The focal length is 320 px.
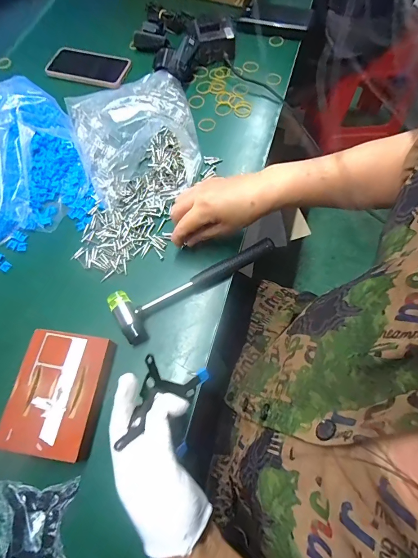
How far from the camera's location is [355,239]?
48.58 inches

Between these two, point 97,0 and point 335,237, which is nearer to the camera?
point 97,0

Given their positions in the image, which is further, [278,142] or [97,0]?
[278,142]

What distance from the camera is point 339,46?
3.276 feet

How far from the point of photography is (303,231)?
0.95 m

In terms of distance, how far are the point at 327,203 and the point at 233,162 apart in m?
0.19

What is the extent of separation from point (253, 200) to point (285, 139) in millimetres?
871

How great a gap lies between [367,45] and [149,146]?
35.32 inches

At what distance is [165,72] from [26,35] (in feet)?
1.84

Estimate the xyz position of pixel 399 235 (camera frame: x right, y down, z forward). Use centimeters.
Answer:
(20.0, -4.6, 33.4)

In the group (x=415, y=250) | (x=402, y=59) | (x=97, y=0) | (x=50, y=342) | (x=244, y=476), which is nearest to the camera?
(x=415, y=250)

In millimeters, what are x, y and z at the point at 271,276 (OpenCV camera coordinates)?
(255, -8, 1293)

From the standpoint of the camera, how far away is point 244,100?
590 millimetres

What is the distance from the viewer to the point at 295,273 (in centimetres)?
129.4

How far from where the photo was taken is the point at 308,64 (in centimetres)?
108.5

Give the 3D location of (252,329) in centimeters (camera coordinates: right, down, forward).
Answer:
(8.2, 9.6, 60.2)

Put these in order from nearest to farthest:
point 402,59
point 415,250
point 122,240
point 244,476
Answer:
point 415,250 < point 244,476 < point 122,240 < point 402,59

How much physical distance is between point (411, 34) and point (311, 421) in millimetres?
1199

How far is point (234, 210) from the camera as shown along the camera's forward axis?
1.297 feet

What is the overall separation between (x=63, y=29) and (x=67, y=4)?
0.200ft

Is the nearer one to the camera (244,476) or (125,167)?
(244,476)

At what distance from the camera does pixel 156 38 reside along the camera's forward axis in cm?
64.0

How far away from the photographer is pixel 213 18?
62.6 centimetres
